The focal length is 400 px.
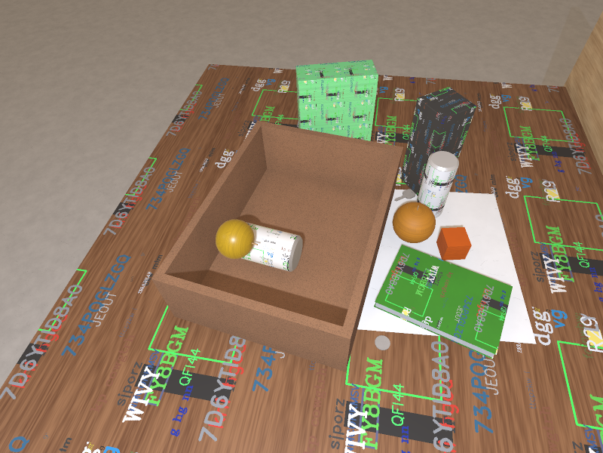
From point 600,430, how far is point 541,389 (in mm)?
80

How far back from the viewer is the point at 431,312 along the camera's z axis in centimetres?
64.2

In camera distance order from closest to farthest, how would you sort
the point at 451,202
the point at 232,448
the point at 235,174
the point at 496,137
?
1. the point at 232,448
2. the point at 235,174
3. the point at 451,202
4. the point at 496,137

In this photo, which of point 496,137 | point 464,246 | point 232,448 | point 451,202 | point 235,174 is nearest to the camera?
point 232,448

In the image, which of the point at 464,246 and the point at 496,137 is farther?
the point at 496,137

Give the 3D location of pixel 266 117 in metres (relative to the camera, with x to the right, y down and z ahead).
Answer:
(-0.091, -0.282, 1.027)

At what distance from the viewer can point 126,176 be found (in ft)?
6.656

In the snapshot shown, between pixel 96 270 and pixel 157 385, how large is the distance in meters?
0.267

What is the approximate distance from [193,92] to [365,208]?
631mm

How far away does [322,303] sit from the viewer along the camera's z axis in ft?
2.220

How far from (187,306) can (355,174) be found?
42.4cm

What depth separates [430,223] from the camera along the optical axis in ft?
2.319

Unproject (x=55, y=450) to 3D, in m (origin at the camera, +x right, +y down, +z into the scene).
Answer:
(-0.342, 0.311, 0.550)

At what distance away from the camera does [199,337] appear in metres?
0.649

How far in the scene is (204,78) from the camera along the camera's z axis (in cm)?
115.8

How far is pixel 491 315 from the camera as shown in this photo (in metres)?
0.636

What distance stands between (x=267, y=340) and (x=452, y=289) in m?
0.321

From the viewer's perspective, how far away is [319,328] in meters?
0.522

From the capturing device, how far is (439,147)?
72.5 cm

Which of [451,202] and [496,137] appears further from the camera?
[496,137]

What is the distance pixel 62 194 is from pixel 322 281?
1772 mm

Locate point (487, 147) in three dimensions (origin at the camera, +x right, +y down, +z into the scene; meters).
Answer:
(0.432, -0.183, 0.921)
